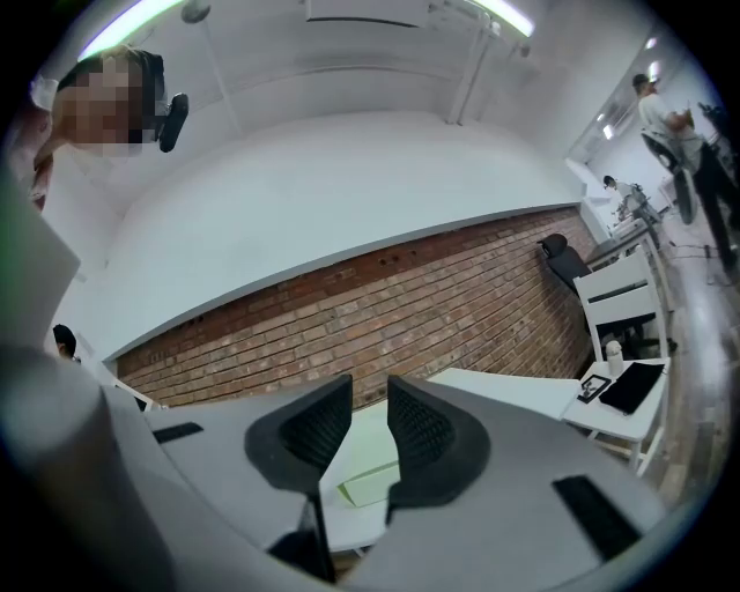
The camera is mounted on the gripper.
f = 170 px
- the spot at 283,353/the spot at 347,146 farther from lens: spot at 347,146
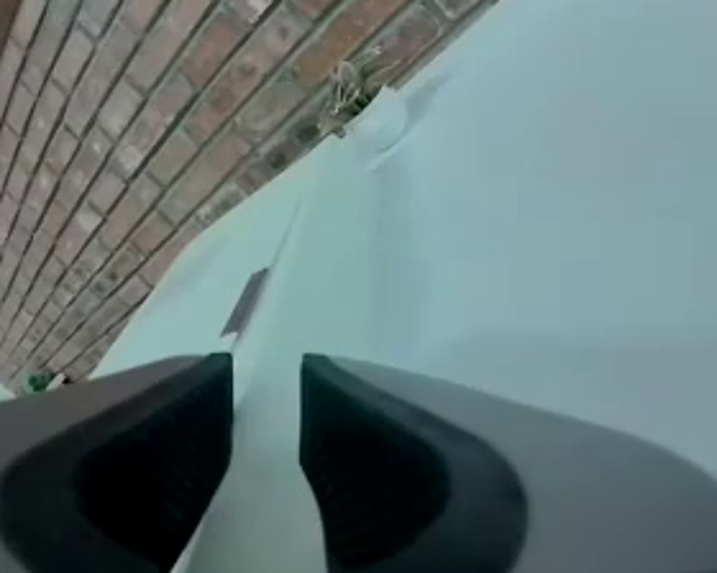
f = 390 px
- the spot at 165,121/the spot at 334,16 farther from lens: spot at 165,121
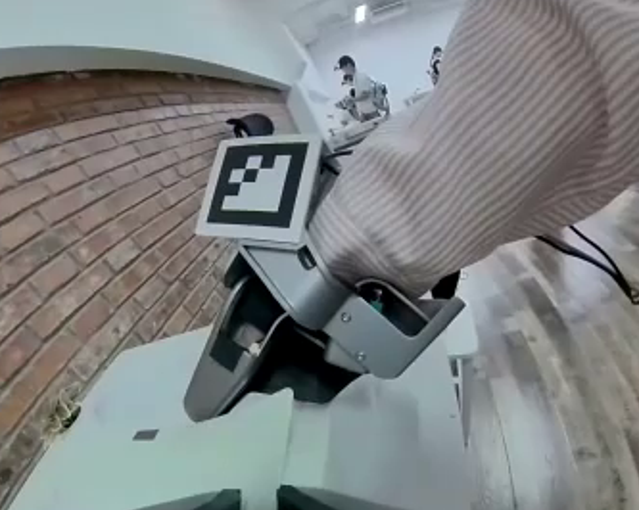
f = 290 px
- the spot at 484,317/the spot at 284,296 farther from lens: spot at 484,317
